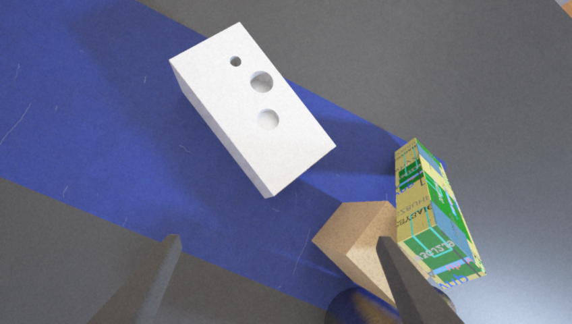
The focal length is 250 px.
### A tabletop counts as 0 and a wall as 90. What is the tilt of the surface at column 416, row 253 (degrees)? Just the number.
48

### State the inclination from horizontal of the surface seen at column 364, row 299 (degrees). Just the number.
90

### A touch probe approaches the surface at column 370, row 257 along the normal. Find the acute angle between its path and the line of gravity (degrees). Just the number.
0

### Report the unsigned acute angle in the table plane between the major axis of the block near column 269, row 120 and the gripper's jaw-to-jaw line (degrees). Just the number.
51

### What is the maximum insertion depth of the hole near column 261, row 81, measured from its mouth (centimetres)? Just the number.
1.9

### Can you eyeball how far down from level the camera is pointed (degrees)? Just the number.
74

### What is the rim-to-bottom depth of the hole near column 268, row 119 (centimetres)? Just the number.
1.0

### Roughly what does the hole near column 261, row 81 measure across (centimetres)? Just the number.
2.3

